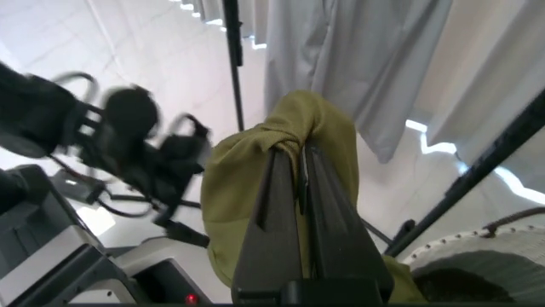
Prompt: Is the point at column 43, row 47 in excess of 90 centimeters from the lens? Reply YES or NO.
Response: YES

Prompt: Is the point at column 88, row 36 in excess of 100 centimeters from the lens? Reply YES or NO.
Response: YES

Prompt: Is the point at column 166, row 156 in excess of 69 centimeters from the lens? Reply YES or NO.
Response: NO

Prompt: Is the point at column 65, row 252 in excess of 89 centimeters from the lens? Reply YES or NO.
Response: NO

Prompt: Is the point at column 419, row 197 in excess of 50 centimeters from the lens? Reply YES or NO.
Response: YES

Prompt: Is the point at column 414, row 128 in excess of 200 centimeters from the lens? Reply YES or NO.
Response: NO

